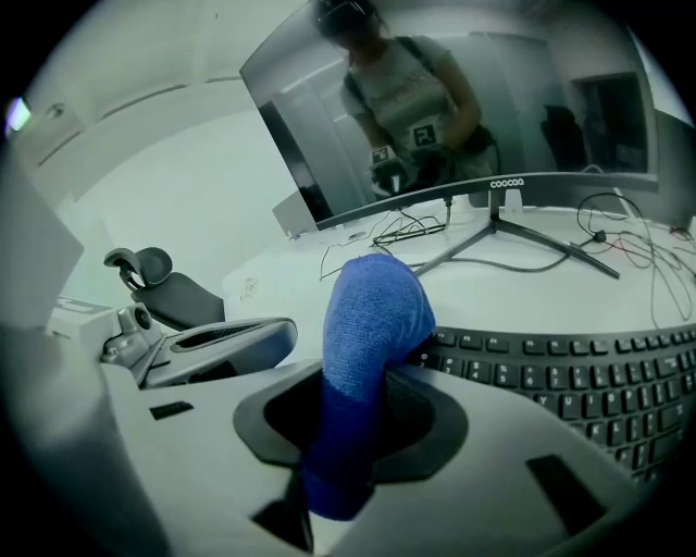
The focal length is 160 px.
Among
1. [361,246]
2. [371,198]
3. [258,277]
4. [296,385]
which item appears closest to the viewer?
[296,385]

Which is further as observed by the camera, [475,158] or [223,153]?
[223,153]

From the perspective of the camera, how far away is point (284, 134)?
0.205 m

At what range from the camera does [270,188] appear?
1863 millimetres

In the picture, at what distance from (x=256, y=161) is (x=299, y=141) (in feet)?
7.494

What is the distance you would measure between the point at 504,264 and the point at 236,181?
7.901 feet

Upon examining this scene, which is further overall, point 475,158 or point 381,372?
point 475,158

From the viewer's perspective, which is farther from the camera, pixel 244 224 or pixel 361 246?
pixel 244 224

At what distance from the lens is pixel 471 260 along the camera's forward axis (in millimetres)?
213

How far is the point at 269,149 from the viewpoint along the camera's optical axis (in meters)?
1.762

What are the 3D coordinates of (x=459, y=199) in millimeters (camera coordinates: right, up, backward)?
(355, 260, -454)

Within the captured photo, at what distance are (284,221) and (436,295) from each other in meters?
1.128

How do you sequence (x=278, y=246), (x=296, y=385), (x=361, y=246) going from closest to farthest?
(x=296, y=385) < (x=361, y=246) < (x=278, y=246)

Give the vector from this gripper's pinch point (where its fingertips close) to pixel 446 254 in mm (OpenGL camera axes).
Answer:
(153, 91, -125)

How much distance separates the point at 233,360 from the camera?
0.077 meters

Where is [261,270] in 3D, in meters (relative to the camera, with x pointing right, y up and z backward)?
(-0.416, 0.038, -0.702)

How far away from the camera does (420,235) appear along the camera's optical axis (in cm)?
35.9

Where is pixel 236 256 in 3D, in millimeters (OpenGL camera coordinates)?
(-1349, 262, -1687)

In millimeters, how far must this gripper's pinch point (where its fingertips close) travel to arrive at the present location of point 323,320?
149

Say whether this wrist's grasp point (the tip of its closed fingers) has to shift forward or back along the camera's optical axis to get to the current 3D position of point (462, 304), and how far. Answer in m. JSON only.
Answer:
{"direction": "forward", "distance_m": 0.062}

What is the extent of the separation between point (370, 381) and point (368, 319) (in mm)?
33

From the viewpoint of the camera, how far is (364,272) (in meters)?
0.103

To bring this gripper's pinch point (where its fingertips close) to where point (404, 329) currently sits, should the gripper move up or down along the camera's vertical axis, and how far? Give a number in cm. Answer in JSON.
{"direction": "up", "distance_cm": 2.2}

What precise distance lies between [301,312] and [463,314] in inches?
9.99

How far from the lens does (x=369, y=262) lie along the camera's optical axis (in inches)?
4.24

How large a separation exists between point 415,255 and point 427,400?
278mm

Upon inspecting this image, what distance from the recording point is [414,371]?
0.076 m
